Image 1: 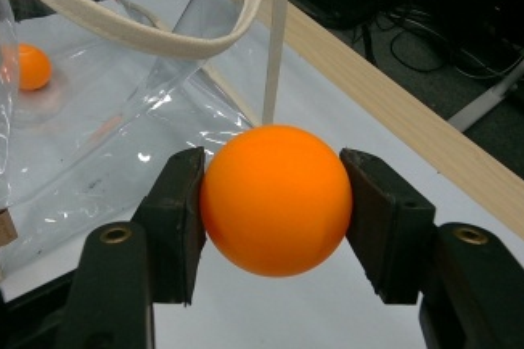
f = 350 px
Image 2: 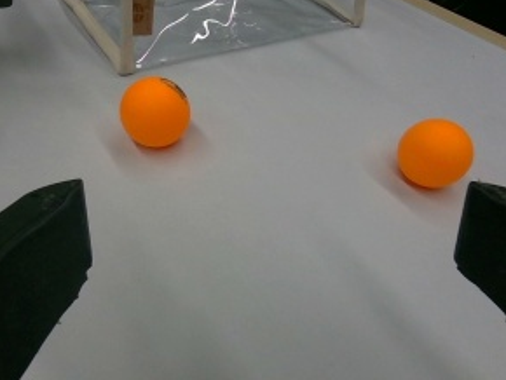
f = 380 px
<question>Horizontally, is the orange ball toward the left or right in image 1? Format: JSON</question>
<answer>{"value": "left"}</answer>
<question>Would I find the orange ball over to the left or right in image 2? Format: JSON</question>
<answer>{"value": "left"}</answer>
